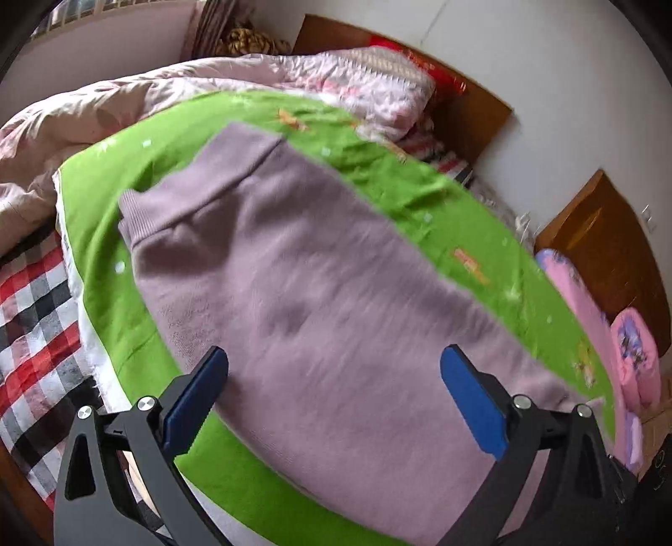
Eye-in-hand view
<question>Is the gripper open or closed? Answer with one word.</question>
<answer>Open</answer>
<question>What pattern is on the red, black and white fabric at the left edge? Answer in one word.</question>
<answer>Plaid</answer>
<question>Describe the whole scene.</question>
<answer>A light purple garment lies spread out on a bright green cloth on a bed, with the two blue-tipped fingers of a gripper reaching in from the bottom of the view. Behind it are a pale patterned blanket, a pillow and a brown headboard against a white wall. Another brown headboard and some pink bedding are on the right.</answer>
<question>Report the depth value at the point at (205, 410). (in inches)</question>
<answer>Estimated at 3.2 inches.</answer>
